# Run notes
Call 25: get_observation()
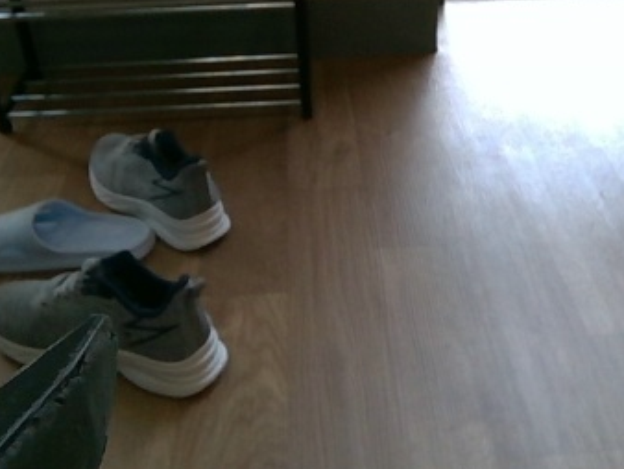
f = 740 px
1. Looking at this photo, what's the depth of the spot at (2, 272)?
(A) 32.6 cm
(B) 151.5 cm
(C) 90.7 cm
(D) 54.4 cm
C
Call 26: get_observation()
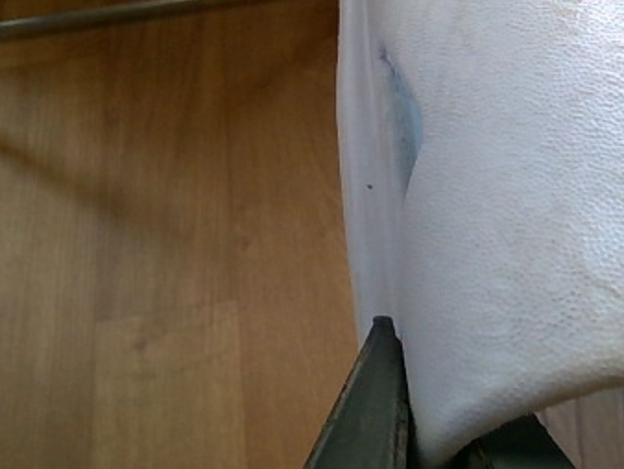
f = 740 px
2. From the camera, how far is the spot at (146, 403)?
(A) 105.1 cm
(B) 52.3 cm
B
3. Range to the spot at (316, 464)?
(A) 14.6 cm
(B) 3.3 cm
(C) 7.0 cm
C
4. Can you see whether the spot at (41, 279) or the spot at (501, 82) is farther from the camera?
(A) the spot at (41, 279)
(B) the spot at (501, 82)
A
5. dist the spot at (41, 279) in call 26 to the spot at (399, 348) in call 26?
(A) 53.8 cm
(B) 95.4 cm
A
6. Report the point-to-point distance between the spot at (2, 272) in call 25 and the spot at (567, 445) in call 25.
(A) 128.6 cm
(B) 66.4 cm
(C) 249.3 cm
B
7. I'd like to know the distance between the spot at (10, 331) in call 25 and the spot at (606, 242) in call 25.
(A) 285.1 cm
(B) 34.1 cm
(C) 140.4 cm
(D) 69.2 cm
D
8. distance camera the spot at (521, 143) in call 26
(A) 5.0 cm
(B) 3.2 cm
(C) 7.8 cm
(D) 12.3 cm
C
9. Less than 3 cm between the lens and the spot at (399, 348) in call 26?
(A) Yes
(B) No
B
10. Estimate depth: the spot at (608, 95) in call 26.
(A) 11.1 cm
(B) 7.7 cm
B
